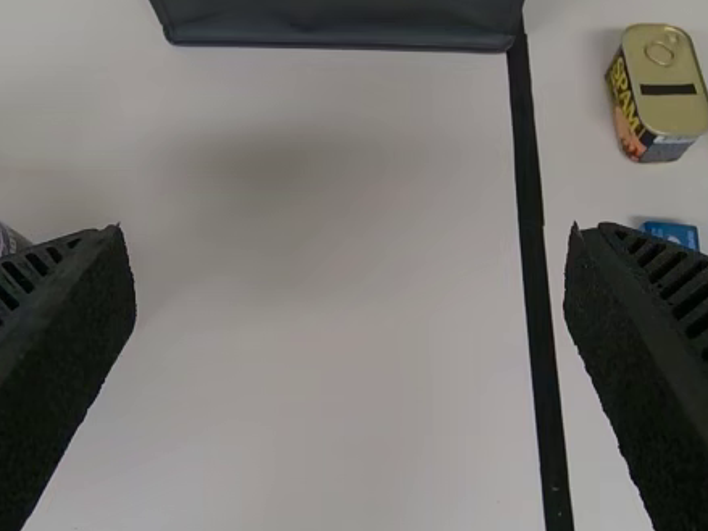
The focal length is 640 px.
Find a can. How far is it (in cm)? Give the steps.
Location: (657, 86)
Endpoints: (637, 24), (675, 159)
Apparent span = √((675 − 637)² + (159 − 24)²) = 140 px
Physical span ≈ 11.1 cm
Depth = focal length × physical span / apparent span = 640 × 11.1 / 140 = 50.7 cm
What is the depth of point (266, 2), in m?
0.494
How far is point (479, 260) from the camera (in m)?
0.458
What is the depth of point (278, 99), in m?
0.511
